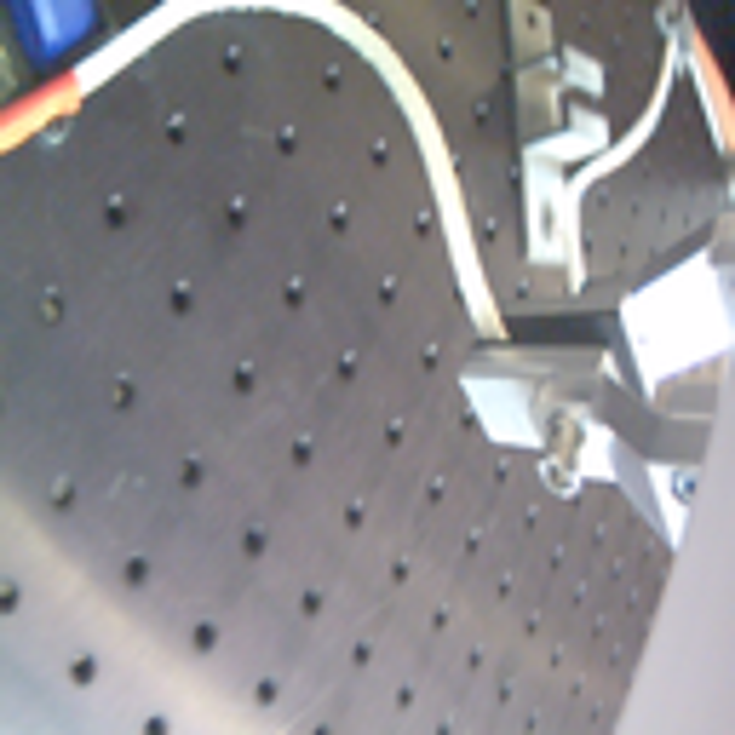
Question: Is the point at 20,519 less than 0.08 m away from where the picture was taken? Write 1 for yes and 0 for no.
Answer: 0

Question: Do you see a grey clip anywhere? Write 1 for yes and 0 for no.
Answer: 1

